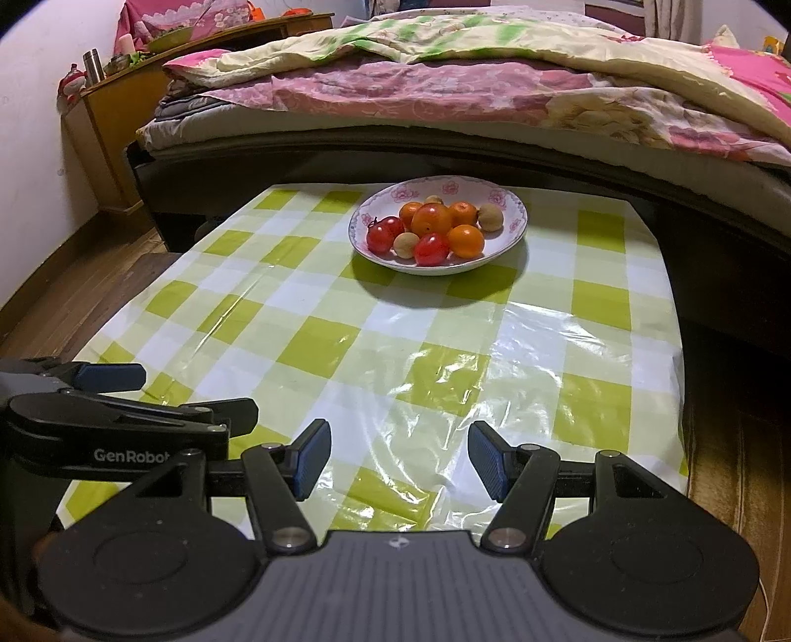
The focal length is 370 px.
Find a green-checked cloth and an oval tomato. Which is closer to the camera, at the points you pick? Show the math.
Green-checked cloth: pixel (556, 341), depth ≈ 27.2 cm
Oval tomato: pixel (432, 248), depth ≈ 32.7 cm
Depths: 27.2 < 32.7
Answer: green-checked cloth
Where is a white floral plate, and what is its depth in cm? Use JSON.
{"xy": [385, 204], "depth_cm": 40.5}
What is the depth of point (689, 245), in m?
0.322
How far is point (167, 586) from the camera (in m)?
0.038
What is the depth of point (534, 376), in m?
0.256
